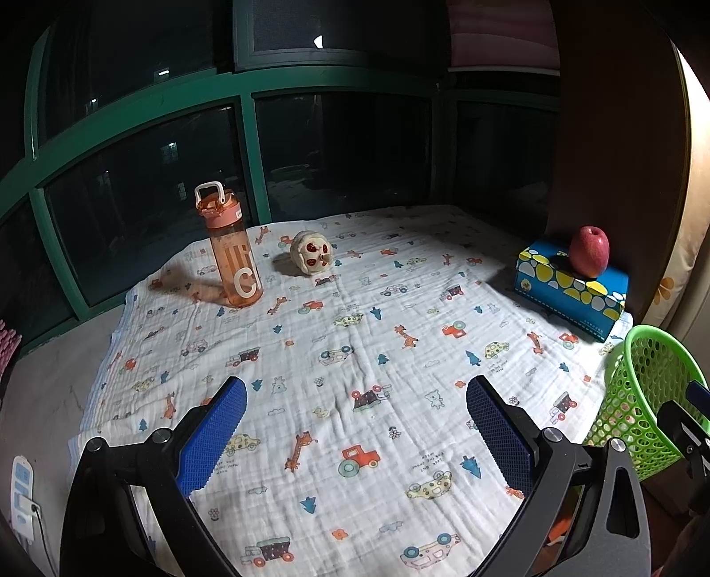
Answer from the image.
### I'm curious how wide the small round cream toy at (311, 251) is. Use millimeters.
It's about 92 millimeters across.

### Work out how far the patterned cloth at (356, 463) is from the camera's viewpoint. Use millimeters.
251 millimeters, roughly.

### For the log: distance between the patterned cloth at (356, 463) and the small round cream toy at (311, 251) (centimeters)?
Roughly 39.3 centimeters.

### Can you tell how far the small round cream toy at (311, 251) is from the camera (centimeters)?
Approximately 52.5 centimeters.

